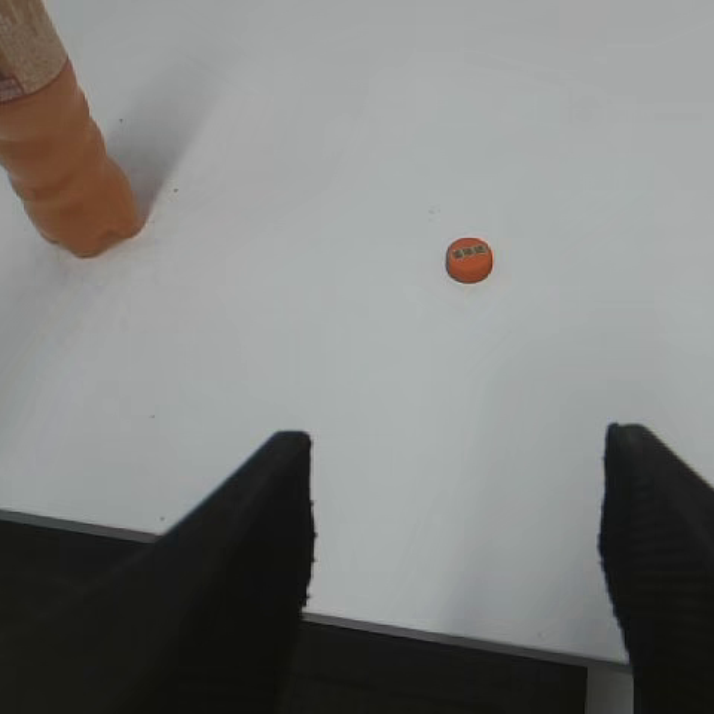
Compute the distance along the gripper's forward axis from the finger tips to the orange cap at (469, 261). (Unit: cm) 32
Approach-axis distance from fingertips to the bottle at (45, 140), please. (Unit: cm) 30
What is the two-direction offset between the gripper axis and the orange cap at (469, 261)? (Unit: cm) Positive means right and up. [1, -7]
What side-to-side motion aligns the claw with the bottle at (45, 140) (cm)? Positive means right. -21
